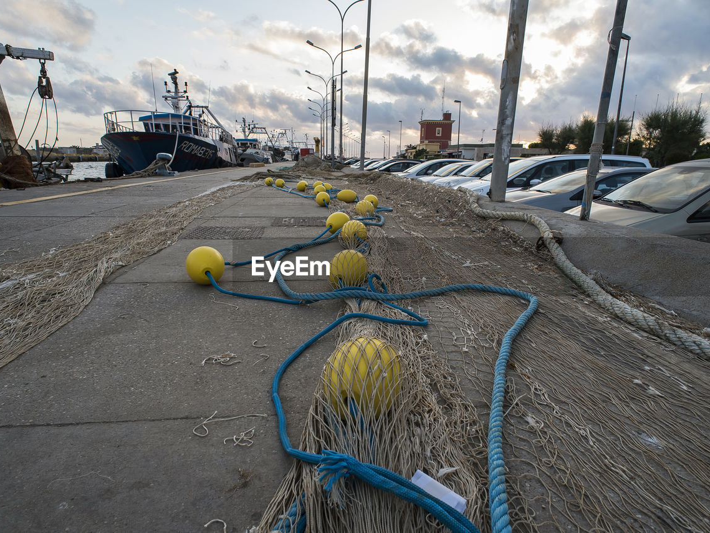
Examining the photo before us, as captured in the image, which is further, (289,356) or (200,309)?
(200,309)

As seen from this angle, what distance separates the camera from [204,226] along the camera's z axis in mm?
5849

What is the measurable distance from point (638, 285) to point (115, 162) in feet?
96.3

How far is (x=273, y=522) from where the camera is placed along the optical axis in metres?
1.24

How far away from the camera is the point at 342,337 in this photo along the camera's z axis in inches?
91.5

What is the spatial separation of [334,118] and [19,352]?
3559 centimetres

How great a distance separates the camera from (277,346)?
92.3 inches

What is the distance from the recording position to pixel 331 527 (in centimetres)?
121

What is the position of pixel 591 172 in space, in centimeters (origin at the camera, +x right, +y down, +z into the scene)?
(277, -110, 453)

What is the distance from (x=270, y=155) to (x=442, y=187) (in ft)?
234

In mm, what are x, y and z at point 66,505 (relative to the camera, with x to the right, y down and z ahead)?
(-979, 810, 1297)

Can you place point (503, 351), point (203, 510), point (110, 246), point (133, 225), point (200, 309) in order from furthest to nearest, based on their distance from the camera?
point (133, 225) > point (110, 246) > point (200, 309) > point (503, 351) > point (203, 510)

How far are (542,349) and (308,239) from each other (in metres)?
3.36

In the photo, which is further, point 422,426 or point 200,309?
point 200,309

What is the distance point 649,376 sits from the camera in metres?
2.08

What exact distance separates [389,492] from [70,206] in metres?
8.91

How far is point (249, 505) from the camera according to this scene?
1.32 m

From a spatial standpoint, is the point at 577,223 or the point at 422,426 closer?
the point at 422,426

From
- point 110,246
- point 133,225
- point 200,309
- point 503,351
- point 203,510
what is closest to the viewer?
point 203,510

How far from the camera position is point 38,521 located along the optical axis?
48.7 inches

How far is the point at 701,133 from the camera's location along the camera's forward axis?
31006 millimetres

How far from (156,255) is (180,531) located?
11.5 feet

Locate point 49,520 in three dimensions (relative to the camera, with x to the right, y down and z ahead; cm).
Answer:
(-99, 82, 124)
